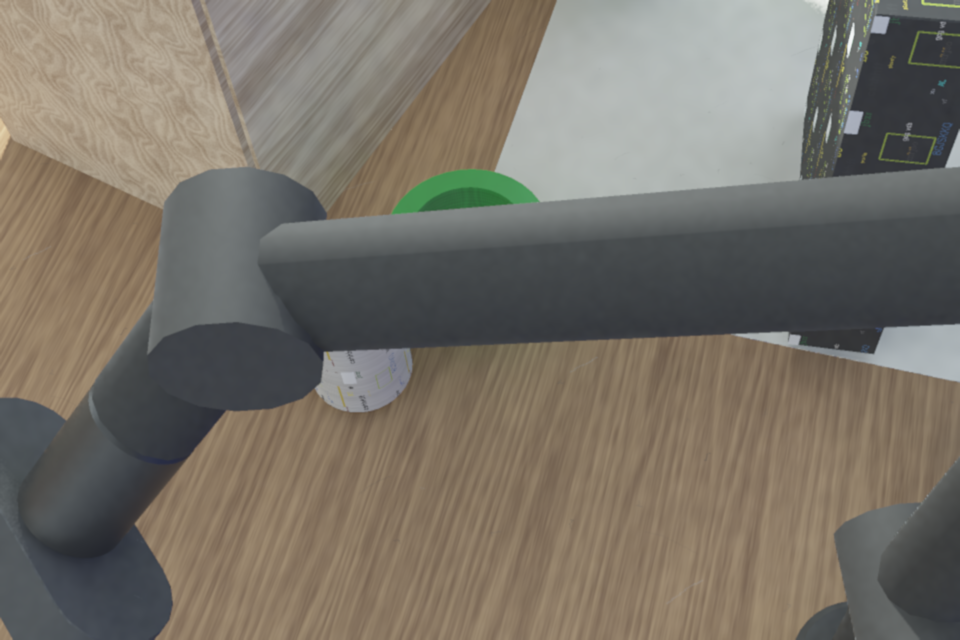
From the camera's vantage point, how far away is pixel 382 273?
0.411 meters

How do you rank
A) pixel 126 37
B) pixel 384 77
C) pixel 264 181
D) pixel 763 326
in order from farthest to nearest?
pixel 384 77, pixel 126 37, pixel 264 181, pixel 763 326

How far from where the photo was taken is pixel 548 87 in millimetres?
952

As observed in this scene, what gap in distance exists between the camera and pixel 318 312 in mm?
422

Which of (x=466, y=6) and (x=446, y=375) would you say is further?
(x=466, y=6)

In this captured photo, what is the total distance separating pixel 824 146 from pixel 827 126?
1.2cm

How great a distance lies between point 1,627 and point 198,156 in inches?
12.29

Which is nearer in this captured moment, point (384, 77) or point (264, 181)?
point (264, 181)

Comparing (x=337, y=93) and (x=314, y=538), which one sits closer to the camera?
(x=314, y=538)

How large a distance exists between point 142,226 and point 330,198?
0.137m

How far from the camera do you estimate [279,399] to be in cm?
45.8

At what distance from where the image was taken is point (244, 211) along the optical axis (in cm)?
43.8

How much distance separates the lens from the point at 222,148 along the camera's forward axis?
2.596ft

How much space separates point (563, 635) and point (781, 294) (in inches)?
15.95

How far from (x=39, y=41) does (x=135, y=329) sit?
0.418 metres

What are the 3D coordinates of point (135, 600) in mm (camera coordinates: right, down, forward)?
(-139, 113, 512)

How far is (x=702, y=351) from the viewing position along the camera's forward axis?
2.694 feet

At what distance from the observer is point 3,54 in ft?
2.790

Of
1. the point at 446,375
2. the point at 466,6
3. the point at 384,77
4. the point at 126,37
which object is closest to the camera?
the point at 126,37

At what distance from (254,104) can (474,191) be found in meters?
0.163

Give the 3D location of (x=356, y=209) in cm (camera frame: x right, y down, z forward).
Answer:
(-8.8, -7.9, 90.3)

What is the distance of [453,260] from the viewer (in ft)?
1.322

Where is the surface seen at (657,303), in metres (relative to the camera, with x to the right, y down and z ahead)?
(0.054, -0.005, 0.383)
